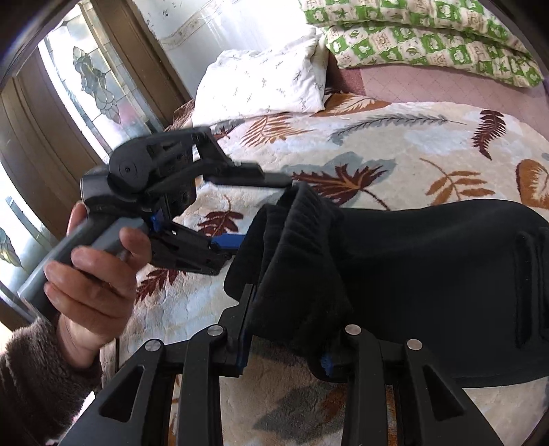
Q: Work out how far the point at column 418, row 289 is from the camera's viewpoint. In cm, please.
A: About 10.7 centimetres
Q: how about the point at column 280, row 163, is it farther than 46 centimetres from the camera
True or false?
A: False
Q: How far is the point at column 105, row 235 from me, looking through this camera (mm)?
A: About 105 millimetres
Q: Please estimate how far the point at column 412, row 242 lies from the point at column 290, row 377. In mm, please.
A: About 123 millimetres
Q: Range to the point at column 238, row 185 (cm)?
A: About 13.7 centimetres
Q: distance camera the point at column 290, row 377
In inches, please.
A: About 4.6 inches
